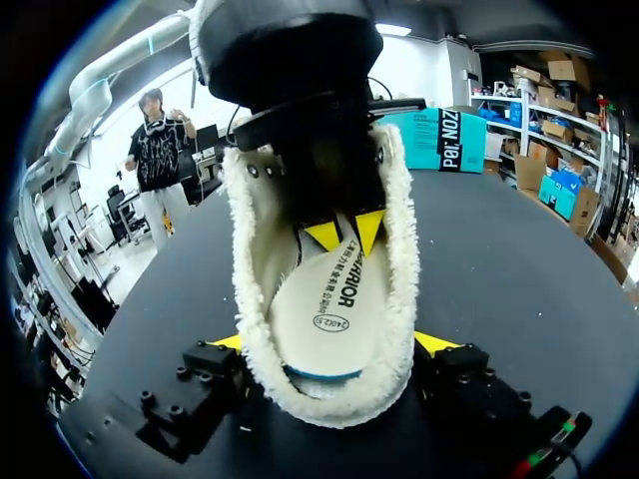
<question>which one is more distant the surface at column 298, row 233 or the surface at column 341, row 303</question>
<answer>the surface at column 298, row 233</answer>
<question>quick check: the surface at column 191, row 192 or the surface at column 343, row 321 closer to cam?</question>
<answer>The surface at column 343, row 321 is the nearer one.</answer>
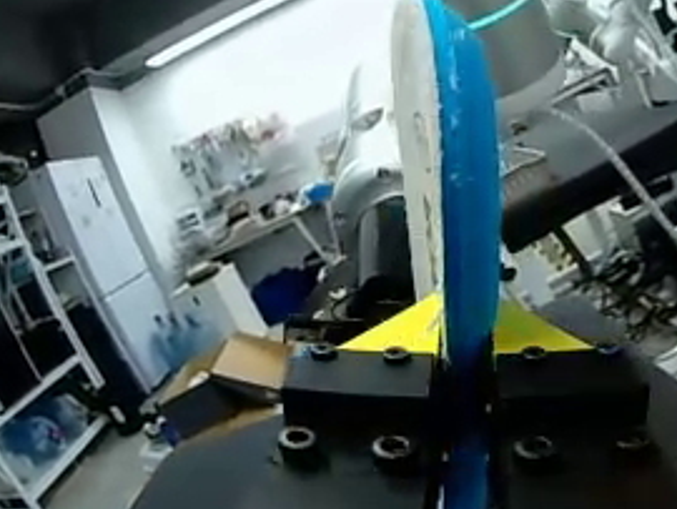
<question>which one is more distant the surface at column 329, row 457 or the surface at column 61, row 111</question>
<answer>the surface at column 61, row 111</answer>
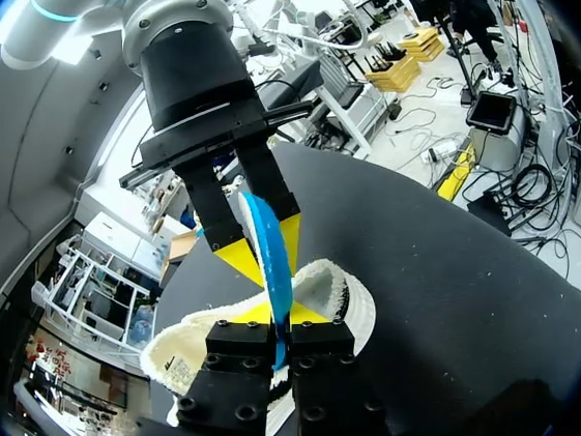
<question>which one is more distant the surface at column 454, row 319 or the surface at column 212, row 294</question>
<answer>the surface at column 212, row 294</answer>
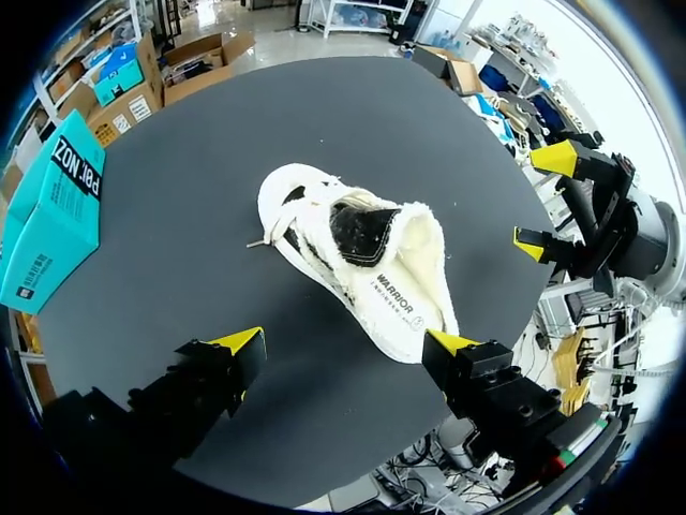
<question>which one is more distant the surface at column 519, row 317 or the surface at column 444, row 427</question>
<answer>the surface at column 444, row 427</answer>
